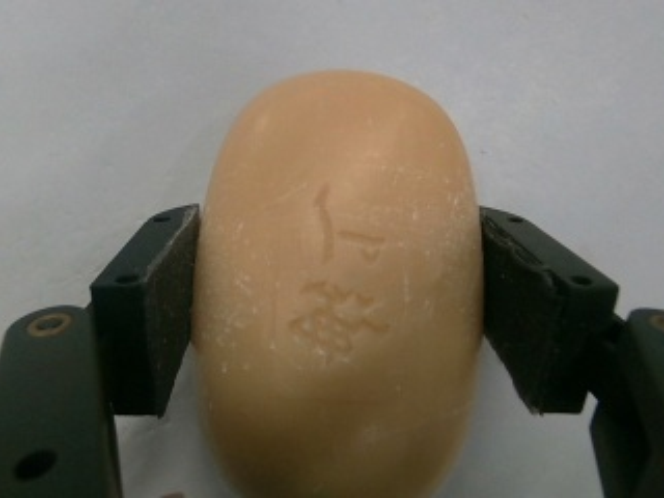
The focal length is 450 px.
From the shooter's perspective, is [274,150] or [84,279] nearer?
[274,150]

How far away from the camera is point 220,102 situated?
11.5cm

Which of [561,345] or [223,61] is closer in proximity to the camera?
[561,345]

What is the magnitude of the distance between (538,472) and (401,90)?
9.0 cm

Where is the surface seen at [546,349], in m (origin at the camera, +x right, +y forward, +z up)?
(0.034, 0.074, -0.016)

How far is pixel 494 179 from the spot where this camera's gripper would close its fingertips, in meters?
0.045

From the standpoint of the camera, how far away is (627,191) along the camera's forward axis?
0.118m

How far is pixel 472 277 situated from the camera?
8.5 cm

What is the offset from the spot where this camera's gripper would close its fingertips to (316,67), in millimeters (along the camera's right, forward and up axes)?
(-2, 10, 43)

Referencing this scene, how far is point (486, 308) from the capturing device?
92 mm

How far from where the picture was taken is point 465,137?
118 mm

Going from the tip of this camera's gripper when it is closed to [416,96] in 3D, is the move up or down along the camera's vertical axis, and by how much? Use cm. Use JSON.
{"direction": "up", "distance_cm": 2.6}

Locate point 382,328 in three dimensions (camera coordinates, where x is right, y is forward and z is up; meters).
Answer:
(0.008, 0.073, -0.013)

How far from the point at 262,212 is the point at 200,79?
59 mm

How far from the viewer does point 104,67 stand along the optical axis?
11.5cm

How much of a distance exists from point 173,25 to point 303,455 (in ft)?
0.362

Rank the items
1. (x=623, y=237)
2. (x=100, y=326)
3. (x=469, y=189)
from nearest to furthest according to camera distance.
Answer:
(x=100, y=326), (x=469, y=189), (x=623, y=237)

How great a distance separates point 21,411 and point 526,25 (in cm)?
14.0

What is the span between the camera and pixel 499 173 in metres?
0.117

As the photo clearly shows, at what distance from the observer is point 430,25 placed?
122mm

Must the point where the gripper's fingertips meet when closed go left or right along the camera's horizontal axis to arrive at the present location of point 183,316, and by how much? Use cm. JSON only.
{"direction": "left", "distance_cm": 2.6}

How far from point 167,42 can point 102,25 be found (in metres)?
0.018

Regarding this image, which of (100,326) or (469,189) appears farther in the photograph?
(469,189)

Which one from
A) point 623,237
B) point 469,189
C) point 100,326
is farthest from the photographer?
point 623,237

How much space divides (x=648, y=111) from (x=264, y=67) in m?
0.101

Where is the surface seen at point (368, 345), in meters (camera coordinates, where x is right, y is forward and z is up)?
(0.006, 0.072, -0.015)

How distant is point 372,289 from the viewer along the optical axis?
0.242 ft
